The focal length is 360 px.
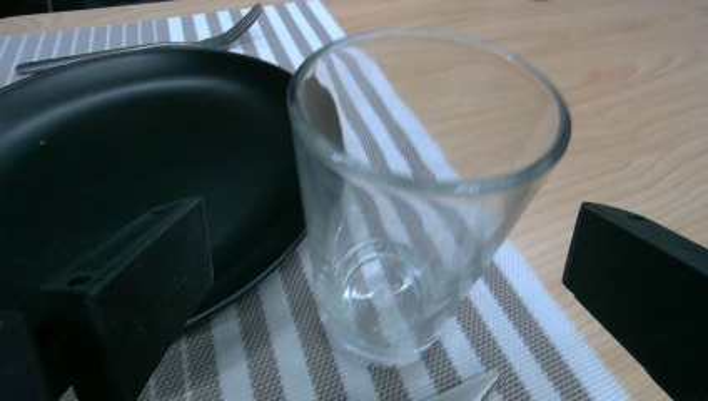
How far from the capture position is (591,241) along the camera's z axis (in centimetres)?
7.8

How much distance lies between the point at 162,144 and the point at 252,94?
0.064 m

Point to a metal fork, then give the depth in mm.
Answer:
(229,37), 309 mm

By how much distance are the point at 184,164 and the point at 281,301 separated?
0.341 ft

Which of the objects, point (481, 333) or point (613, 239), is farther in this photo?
point (481, 333)

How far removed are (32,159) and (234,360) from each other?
168 mm

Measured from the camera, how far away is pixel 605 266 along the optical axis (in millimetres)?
76

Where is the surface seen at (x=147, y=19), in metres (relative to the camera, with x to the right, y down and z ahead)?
(-0.196, -0.172, 0.341)

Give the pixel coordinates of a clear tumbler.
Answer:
(413, 196)

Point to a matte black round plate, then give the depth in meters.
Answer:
(126, 132), 0.221 meters

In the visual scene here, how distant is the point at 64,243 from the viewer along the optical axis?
0.173m

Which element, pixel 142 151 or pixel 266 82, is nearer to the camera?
pixel 142 151

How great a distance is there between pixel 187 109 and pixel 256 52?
99mm

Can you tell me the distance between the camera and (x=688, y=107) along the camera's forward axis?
0.277 meters

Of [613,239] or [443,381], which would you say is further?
[443,381]

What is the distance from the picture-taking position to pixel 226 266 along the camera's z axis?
0.159 meters

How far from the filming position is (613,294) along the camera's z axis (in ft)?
0.243

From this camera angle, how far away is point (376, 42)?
0.106m

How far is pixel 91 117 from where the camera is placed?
0.737 ft

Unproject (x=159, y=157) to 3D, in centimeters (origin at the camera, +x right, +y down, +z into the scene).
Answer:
(-11.4, -2.5, 21.2)
